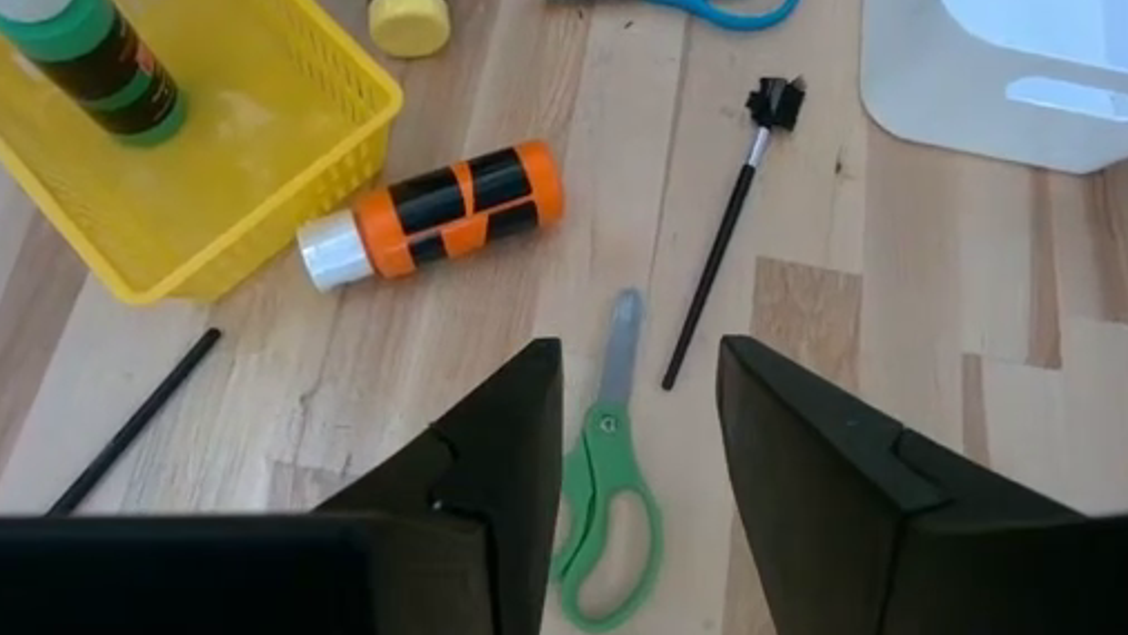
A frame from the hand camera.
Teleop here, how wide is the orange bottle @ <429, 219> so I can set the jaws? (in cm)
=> 3.2cm.
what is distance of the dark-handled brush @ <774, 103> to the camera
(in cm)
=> 32.6cm.
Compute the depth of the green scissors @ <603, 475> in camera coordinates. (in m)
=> 0.268m.
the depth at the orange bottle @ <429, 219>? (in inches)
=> 10.5in.
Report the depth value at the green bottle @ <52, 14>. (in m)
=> 0.227m.
